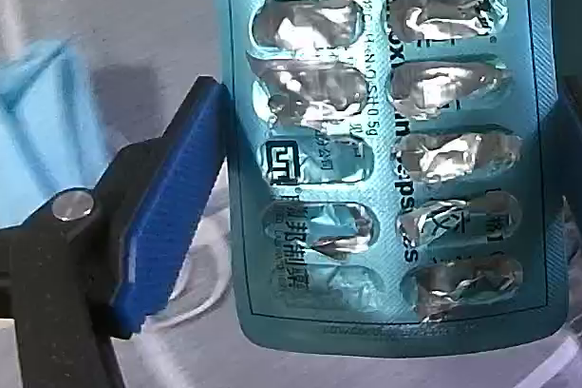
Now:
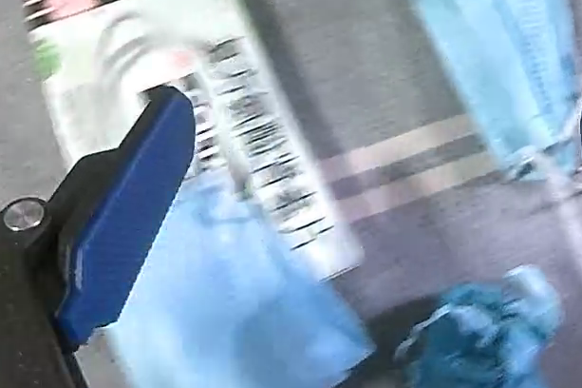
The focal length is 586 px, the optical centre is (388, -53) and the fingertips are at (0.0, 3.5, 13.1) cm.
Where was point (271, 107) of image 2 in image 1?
out of view
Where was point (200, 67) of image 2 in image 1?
out of view
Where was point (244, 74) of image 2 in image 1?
out of view
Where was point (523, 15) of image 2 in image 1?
[45, 144]
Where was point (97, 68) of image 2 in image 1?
out of view
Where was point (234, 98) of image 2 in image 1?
out of view
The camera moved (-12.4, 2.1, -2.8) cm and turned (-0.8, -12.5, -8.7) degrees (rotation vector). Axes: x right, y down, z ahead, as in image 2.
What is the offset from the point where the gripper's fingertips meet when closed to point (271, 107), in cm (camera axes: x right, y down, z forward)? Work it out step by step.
Same point in image 1: out of view, so can't triangulate
Estimated depth ≈ 17.1 cm
Right of the camera ≈ -3.6 cm
Down from the camera ≈ 4.9 cm
Offset = (right, down, depth) - fingertips = (-3.6, 4.9, 17.1) - (0.0, 3.5, 13.1) = (-3.6, 1.4, 4.0) cm
Between the fingers? no
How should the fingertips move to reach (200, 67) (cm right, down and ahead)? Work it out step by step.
Same point in image 1: out of view, so can't triangulate
Estimated depth ≈ 17.2 cm
Right of the camera ≈ -5.8 cm
Down from the camera ≈ 3.7 cm
Offset = (right, down, depth) - fingertips = (-5.8, 3.7, 17.2) - (0.0, 3.5, 13.1) = (-5.8, 0.2, 4.1) cm
Between the fingers? no
